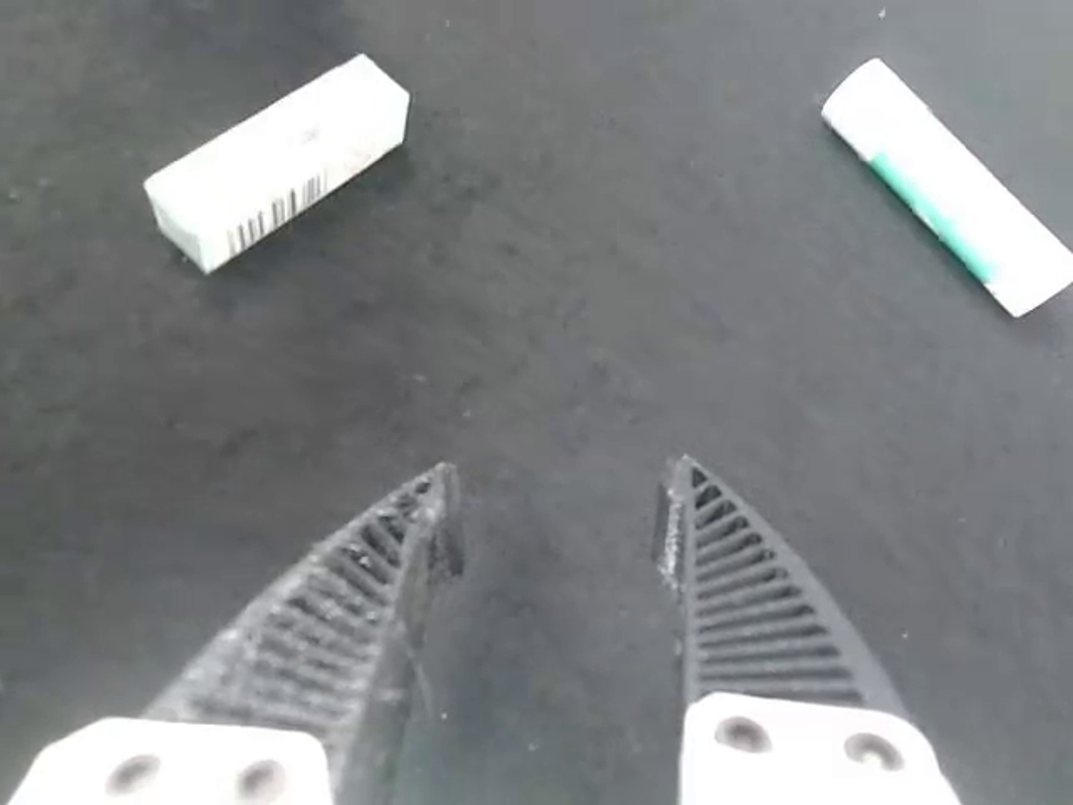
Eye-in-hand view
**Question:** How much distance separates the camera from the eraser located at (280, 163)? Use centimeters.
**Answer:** 16.0 centimeters

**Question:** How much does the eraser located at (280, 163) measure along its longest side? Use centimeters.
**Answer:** 6.1 centimeters

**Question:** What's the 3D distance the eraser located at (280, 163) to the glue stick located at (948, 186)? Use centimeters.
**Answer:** 17.4 centimeters

